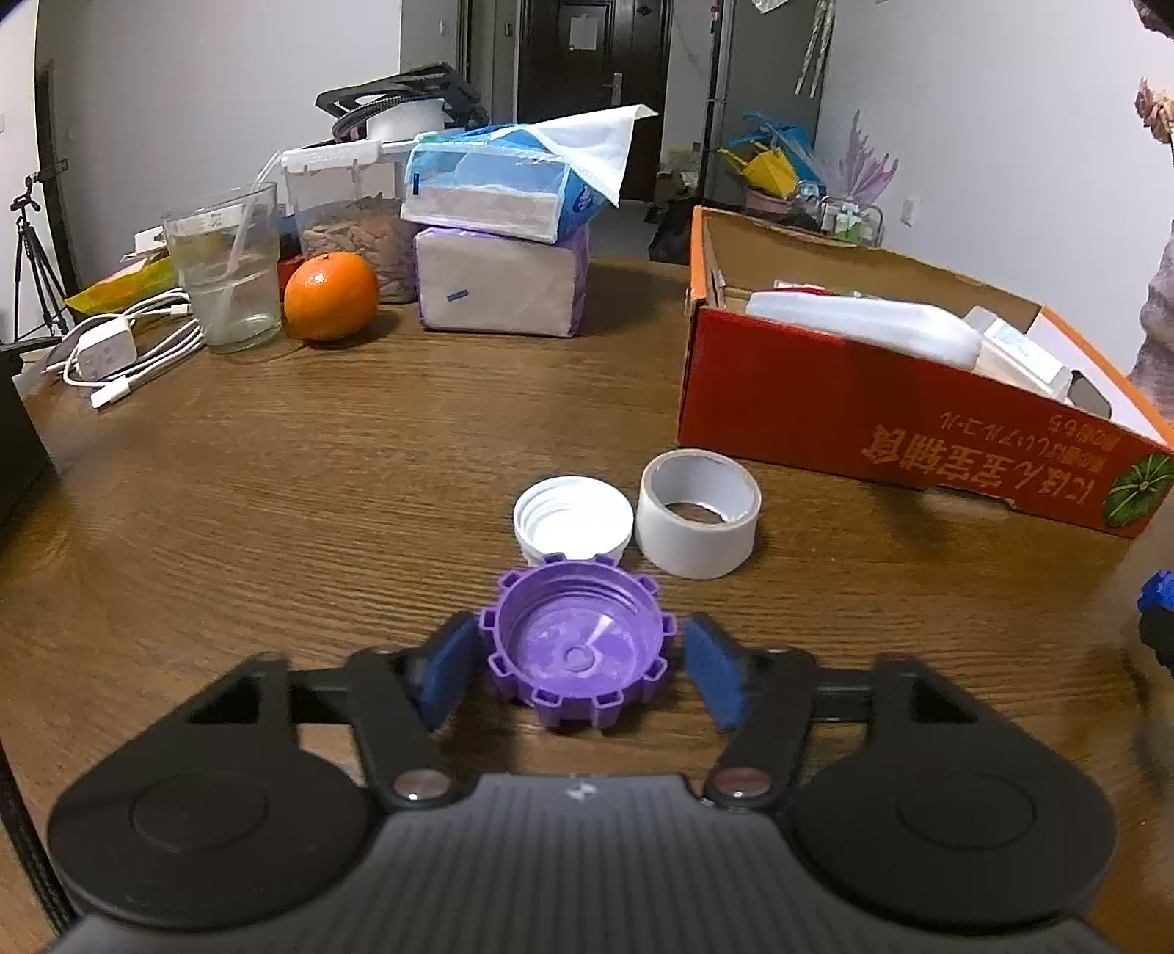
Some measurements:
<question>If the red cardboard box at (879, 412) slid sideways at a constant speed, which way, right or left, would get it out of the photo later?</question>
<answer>left</answer>
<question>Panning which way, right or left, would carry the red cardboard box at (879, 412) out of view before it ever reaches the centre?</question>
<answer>left</answer>
